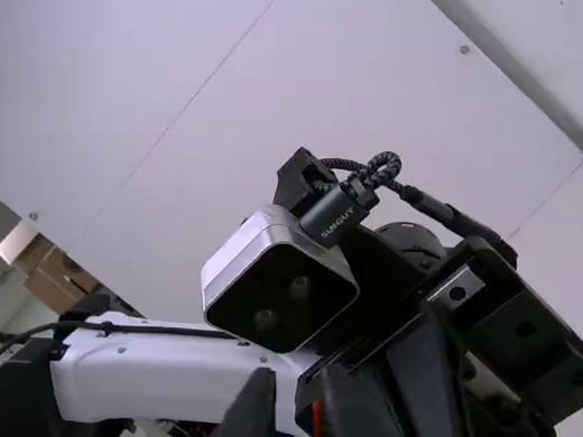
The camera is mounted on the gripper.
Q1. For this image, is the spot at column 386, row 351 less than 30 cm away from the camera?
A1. yes

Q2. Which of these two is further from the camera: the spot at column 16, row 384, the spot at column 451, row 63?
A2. the spot at column 451, row 63

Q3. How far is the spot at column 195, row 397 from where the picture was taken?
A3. 27.6 cm

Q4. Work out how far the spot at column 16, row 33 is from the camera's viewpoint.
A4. 75.1 cm

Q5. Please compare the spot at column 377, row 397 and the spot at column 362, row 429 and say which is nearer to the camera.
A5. the spot at column 362, row 429

